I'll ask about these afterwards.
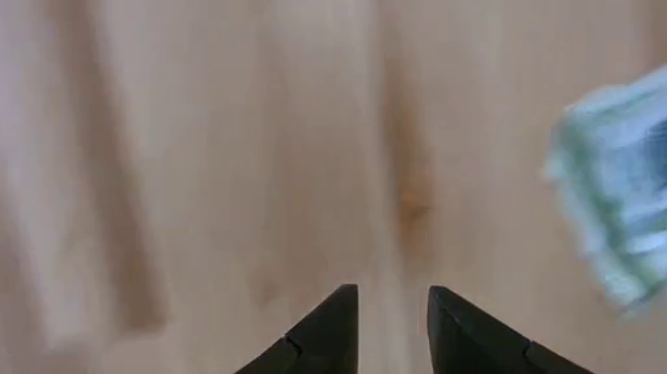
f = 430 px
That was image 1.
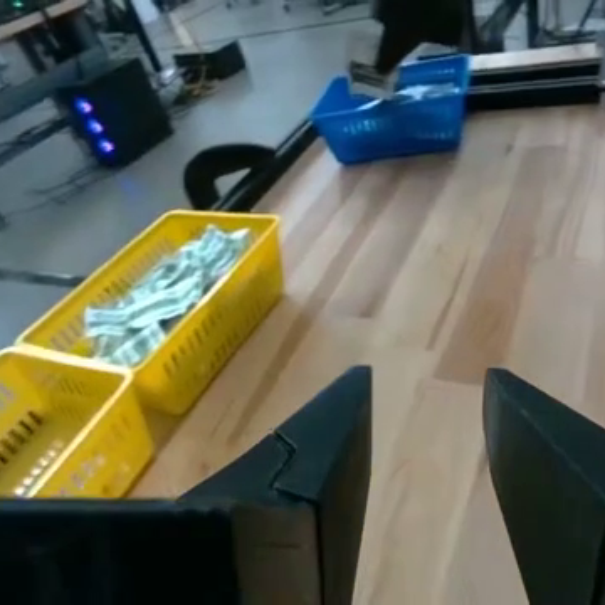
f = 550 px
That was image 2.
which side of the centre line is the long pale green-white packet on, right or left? left
